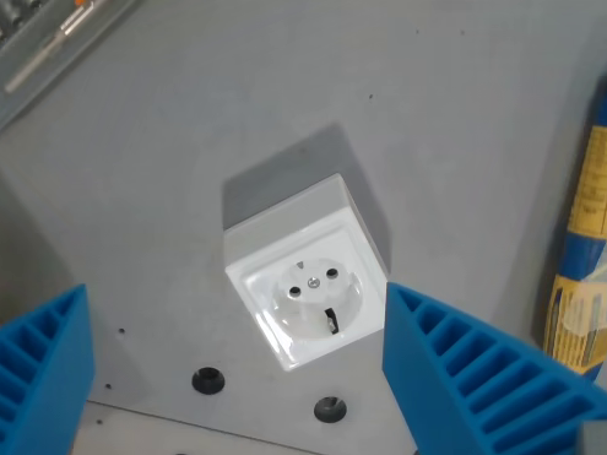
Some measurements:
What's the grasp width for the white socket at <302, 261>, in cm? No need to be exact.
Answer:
around 6 cm
